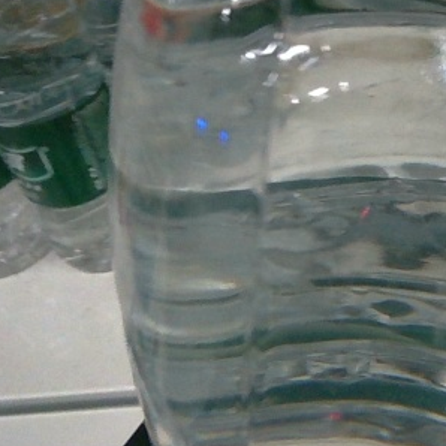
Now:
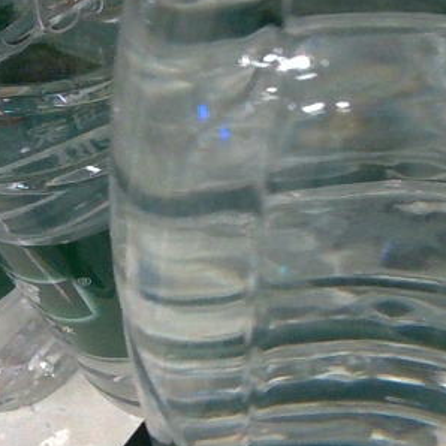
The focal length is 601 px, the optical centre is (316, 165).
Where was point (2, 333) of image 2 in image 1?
[4, 212]
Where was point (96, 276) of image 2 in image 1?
[50, 146]
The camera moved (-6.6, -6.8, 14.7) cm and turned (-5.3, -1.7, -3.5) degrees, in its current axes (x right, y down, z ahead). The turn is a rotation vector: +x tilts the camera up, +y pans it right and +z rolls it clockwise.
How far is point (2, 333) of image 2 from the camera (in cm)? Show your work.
In image 1: (4, 212)
Lens distortion: small
Without the rotation = (4, 212) rotated by (5.3, 1.7, 3.5) degrees = (26, 138)
Disparity in y = 138 - 333 = -195 px
Pixels from centre = 138 - 165 = -27 px
Depth = (focal length × move down - pixels from centre × move ahead) / disparity = (601 × (-6.8) - (-27) × 14.7) / (-195) = (-4086.8 - (-396.9)) / (-195) = -3689.9 / (-195) = 18.9 cm
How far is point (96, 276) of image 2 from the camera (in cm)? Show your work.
In image 1: (50, 146)
Lens distortion: small
Without the rotation = (50, 146) rotated by (5.3, 1.7, 3.5) degrees = (72, 75)
Disparity in y = 75 - 276 = -201 px
Pixels from centre = 75 - 165 = -90 px
Depth = (focal length × move down - pixels from centre × move ahead) / disparity = (601 × (-6.8) - (-90) × 14.7) / (-201) = (-4086.8 - (-1323)) / (-201) = -2763.8 / (-201) = 13.8 cm
